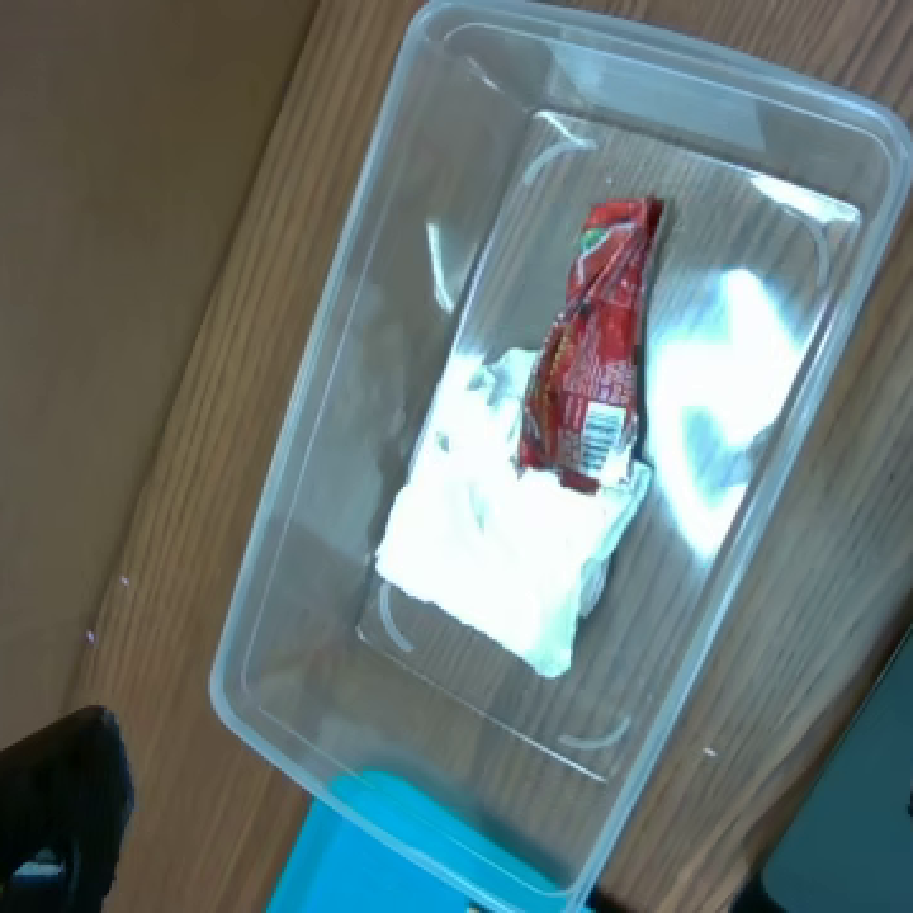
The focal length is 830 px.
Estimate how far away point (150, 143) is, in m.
0.39
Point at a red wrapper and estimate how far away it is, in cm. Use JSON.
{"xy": [584, 409], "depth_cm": 35.3}
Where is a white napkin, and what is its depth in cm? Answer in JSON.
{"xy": [500, 543], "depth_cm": 39.0}
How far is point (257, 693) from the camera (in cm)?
37.0
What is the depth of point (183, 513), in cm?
49.5
